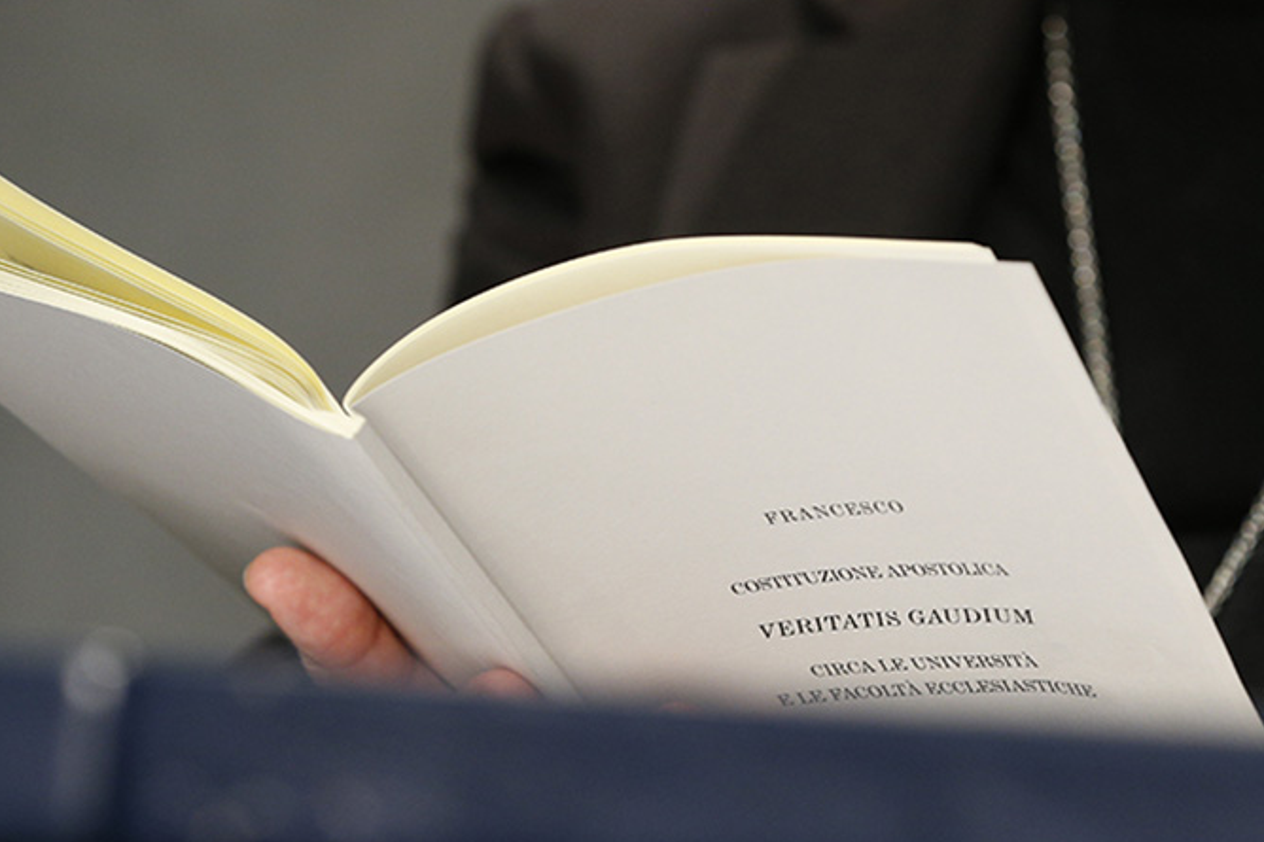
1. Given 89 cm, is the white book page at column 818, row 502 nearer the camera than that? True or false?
True.
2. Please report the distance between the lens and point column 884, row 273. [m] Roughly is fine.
I'd say 0.49 m.
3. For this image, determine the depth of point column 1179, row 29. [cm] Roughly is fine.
It's roughly 90 cm from the lens.
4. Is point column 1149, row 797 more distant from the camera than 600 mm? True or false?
False.
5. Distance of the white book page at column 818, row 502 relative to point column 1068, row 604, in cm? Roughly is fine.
Roughly 5 cm.
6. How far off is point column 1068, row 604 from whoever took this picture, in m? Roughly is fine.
About 0.51 m.
